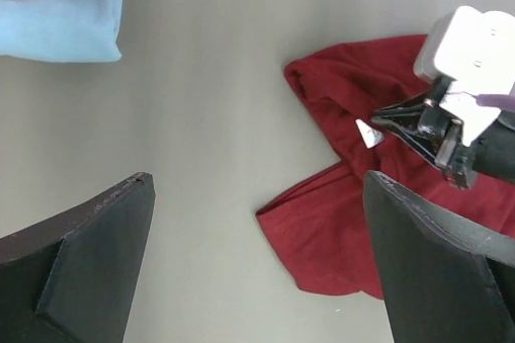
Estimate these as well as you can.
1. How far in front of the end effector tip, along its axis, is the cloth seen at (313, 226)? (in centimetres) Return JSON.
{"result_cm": 9}
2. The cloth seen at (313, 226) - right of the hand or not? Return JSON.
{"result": true}
